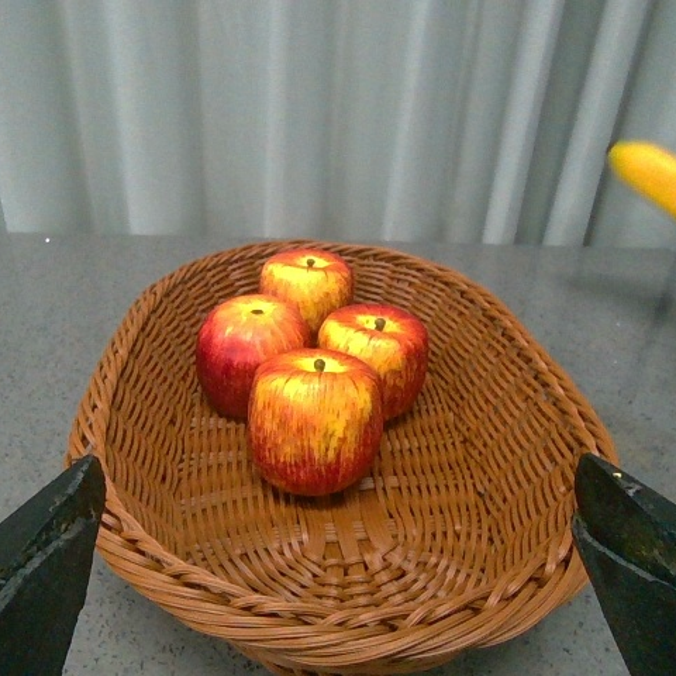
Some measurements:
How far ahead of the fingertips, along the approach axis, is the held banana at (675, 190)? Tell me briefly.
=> 0.314 metres more.
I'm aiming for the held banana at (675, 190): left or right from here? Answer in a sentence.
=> I'm going with right.
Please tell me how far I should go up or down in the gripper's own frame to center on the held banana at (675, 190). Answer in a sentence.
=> It's 0.032 metres down in the gripper's frame.
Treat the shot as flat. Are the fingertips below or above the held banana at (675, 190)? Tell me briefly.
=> In the shot, the fingertips are below the held banana at (675, 190).
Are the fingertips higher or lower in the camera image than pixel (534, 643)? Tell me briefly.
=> The fingertips are higher in the camera image.
